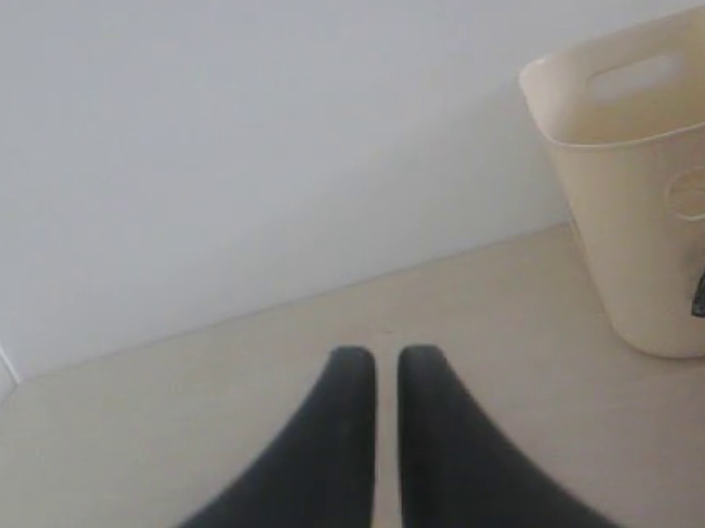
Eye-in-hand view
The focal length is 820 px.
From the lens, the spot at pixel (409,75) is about 63.9 cm away.
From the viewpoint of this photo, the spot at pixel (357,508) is 7.5 cm away.
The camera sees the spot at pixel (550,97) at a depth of 61.1 cm.
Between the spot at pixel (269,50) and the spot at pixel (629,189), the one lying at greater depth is the spot at pixel (269,50).
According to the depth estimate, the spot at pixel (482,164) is 67.1 cm from the camera.
